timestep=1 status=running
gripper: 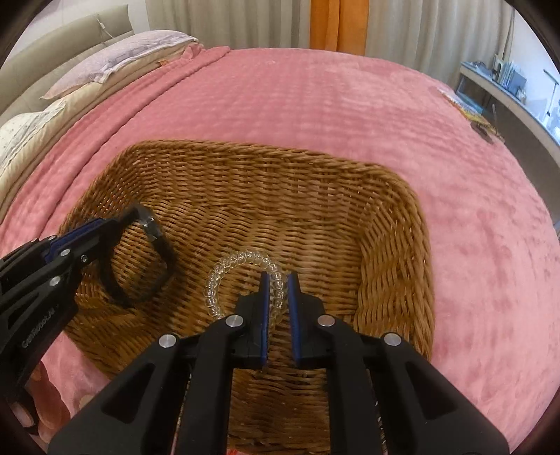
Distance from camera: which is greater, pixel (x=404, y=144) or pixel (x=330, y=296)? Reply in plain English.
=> Farther: pixel (x=404, y=144)
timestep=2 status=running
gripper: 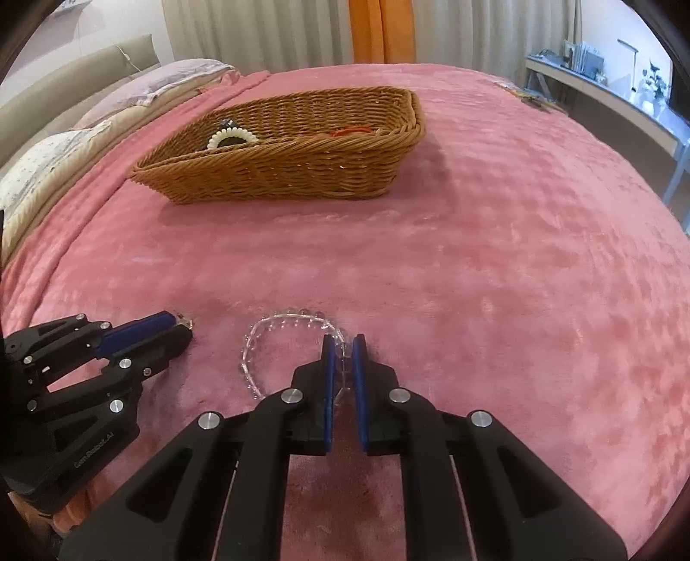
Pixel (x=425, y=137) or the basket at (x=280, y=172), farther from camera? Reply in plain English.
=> Farther: pixel (x=425, y=137)
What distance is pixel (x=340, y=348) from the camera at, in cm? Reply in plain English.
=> It's 12.6 centimetres away.
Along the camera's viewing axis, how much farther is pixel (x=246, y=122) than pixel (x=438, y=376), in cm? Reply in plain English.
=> Pixel (x=246, y=122) sits 18.6 centimetres further back.
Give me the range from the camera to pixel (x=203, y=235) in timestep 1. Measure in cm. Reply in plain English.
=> Roughly 18.0 centimetres.
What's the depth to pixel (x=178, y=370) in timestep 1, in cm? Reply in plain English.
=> Estimated at 5.4 centimetres.
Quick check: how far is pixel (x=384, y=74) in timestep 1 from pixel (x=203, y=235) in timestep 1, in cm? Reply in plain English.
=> ~80.1 centimetres
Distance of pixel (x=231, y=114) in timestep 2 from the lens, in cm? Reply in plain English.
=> Somewhere near 29.4 centimetres.
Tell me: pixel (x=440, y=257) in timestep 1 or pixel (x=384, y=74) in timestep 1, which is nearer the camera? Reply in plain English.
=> Looks like pixel (x=440, y=257) in timestep 1.
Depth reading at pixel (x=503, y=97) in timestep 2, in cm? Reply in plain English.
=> 48.6 centimetres or so.
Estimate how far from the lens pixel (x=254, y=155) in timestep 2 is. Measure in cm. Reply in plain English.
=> About 15.7 centimetres from the camera.
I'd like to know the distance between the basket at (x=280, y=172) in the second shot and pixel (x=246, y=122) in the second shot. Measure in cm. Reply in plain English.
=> Approximately 19.7 centimetres.
